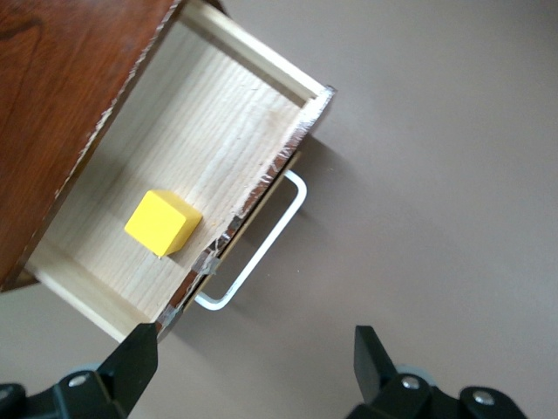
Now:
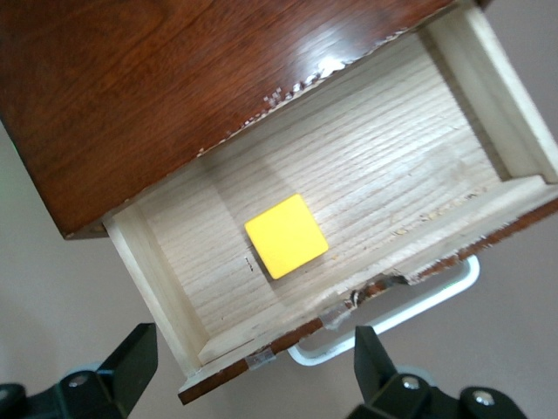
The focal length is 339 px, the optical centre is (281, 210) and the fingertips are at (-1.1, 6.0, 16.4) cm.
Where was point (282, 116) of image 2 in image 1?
[130, 140]
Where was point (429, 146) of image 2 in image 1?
[243, 111]
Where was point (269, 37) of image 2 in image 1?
[65, 95]
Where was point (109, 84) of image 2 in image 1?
out of view
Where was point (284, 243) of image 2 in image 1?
[156, 230]
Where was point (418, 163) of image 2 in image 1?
[241, 127]
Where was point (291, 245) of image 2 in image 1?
[161, 229]
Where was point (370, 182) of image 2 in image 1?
[214, 157]
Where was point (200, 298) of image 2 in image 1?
[136, 297]
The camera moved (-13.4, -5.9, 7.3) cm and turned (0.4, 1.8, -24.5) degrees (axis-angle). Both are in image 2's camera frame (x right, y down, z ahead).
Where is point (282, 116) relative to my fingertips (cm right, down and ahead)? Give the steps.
Match in image 1: (130, 140)
Lens distortion: small
With the camera's turn undone = (130, 140) rotated by (-0.4, -1.8, 24.5) degrees = (161, 82)
Shift in x = 161 - 282 = -121 px
Pixels from centre = 161 - 281 = -120 px
Depth = (focal length * move right - pixels from centre * move ahead) / shift = (339 * (-13.4) - (-120) * 7.3) / (-121) = (-4542.6 - (-876)) / (-121) = -3666.6 / (-121) = 30.3 cm
Right of the camera = (x - centre x) * depth / focal length = (282 - 281) * 30.3 / 339 = 0.1 cm
Down from the camera = (y - centre y) * depth / focal length = (116 - 210) * 30.3 / 339 = -8.4 cm
From the fingertips = (right, down, depth) - fingertips = (0.1, -8.4, 30.3) - (-1.1, 6.0, 16.4) = (1.2, -14.4, 13.9) cm
Is that point where the fingertips would close? no
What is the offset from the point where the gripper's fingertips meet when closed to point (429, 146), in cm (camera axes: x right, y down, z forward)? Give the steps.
Match in image 1: (243, 111)
Lens distortion: small
With the camera's turn undone = (243, 111) rotated by (-0.4, -1.8, 24.5) degrees = (277, 104)
Shift in x = 277 - 429 = -152 px
Pixels from centre = 277 - 281 = -4 px
Depth = (focal length * move right - pixels from centre * move ahead) / shift = (339 * (-13.4) - (-4) * 7.3) / (-152) = (-4542.6 - (-29.2)) / (-152) = -4513.4 / (-152) = 29.7 cm
Right of the camera ≈ 13.1 cm
Down from the camera ≈ -5.7 cm
From the fingertips = (right, down, depth) - fingertips = (13.1, -5.7, 29.7) - (-1.1, 6.0, 16.4) = (14.2, -11.7, 13.3) cm
Is that point where the fingertips would close? no
